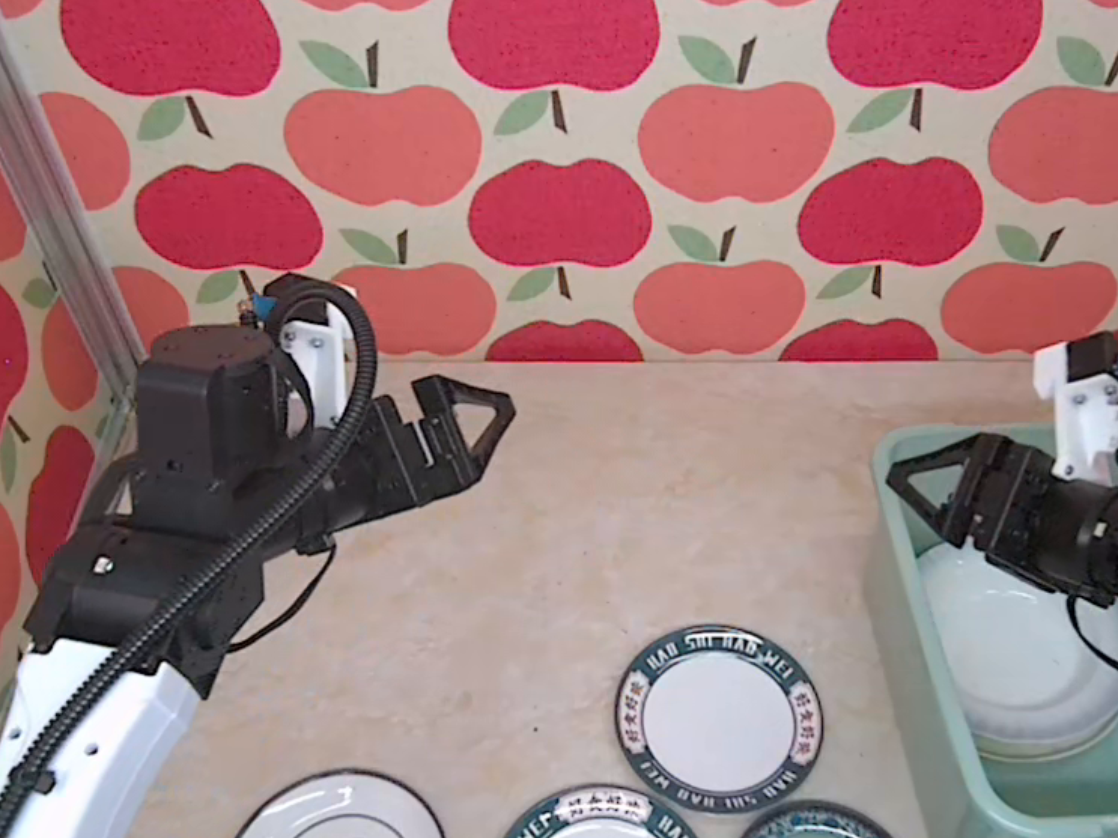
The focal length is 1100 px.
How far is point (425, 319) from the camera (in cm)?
122.2
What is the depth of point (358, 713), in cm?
97.2
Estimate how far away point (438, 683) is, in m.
0.987
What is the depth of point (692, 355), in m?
1.269
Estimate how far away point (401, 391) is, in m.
1.226
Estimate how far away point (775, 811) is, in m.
0.902
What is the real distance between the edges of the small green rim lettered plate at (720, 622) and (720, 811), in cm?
17.3
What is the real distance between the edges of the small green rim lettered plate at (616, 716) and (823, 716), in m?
0.180
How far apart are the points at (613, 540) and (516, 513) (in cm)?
10.2
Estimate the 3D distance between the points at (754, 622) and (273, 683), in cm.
44.2
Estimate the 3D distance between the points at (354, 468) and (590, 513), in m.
0.526
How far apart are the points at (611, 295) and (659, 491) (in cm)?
23.0
